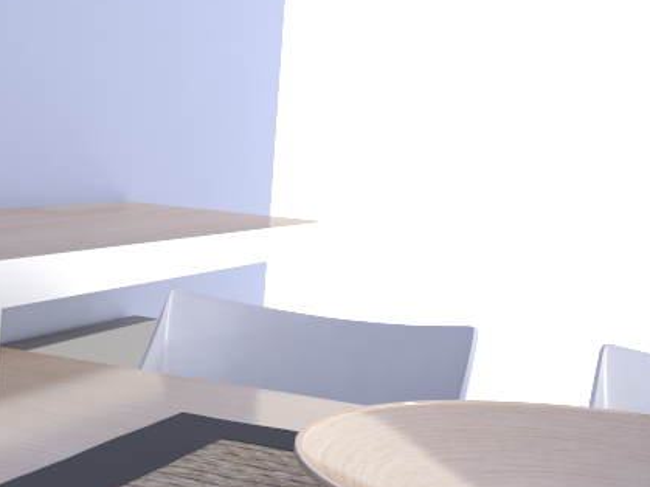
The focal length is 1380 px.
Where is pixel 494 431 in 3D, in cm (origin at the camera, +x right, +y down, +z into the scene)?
(14, 16, 123)

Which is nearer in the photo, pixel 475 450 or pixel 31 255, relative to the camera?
pixel 475 450

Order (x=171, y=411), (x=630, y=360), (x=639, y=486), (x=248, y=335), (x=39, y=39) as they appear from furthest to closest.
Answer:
(x=39, y=39)
(x=248, y=335)
(x=630, y=360)
(x=171, y=411)
(x=639, y=486)

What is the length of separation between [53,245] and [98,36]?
3.25ft

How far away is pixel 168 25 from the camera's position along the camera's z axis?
3.12 m

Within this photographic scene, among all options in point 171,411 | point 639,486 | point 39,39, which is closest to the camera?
point 639,486

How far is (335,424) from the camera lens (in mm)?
1134

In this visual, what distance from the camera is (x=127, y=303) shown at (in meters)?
3.07

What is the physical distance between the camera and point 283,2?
3794mm

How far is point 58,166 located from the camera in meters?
2.71

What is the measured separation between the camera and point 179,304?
1.95 m

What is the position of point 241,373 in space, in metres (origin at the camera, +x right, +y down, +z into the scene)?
(-0.12, 0.18, 1.95)

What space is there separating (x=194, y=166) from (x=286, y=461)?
2080mm

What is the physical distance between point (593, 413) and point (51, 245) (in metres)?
0.91

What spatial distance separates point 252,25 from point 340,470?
2.67 meters

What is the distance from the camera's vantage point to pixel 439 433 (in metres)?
1.20

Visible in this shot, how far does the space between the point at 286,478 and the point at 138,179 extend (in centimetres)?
188

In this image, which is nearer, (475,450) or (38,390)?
(475,450)

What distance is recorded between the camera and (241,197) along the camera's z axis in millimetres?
3641

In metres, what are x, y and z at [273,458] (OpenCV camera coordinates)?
(-0.05, 0.20, 1.32)

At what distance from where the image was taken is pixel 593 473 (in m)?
1.20

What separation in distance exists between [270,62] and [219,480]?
2.62 metres

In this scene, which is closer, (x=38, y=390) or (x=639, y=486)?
(x=639, y=486)
